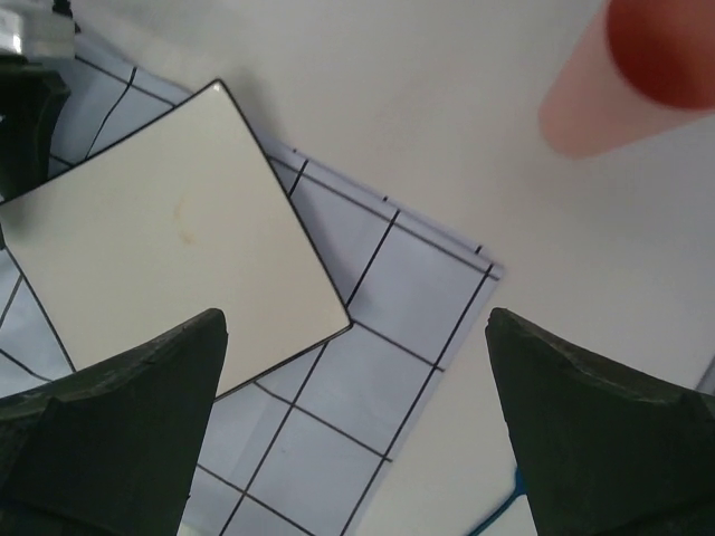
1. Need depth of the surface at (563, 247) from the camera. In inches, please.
Depth: 13.2 in.
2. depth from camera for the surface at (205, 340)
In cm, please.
It's 12.8 cm away.
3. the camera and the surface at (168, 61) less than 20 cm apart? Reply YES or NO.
NO.
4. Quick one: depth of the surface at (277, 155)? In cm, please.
The depth is 34.9 cm.
